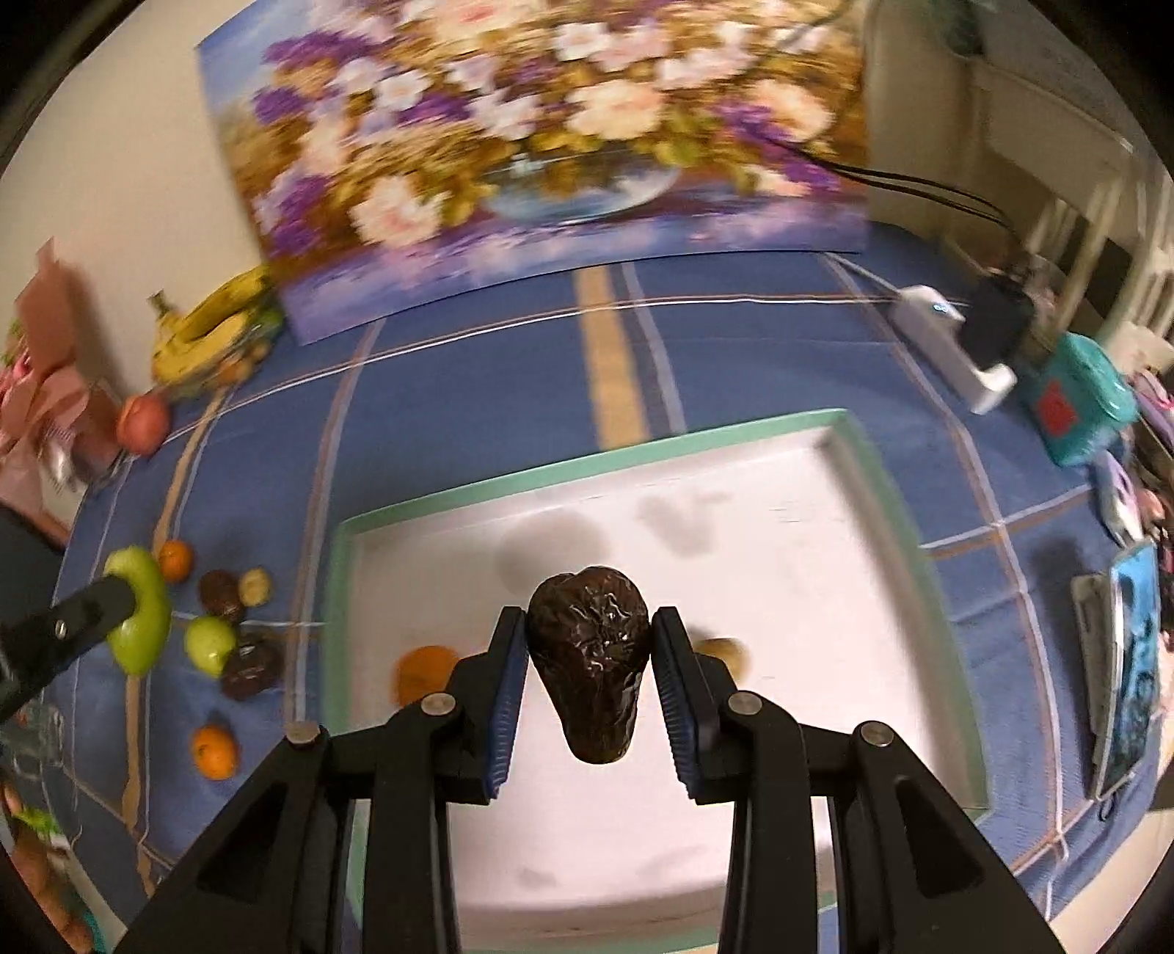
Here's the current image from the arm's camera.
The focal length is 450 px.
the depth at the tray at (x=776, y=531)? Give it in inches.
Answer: roughly 8.6in
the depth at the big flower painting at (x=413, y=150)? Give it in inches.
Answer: roughly 10.4in
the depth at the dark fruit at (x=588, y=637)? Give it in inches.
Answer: roughly 4.0in
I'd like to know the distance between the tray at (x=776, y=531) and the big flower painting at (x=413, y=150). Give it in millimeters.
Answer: roughly 389mm
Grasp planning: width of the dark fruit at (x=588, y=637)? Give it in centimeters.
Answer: roughly 2.8cm
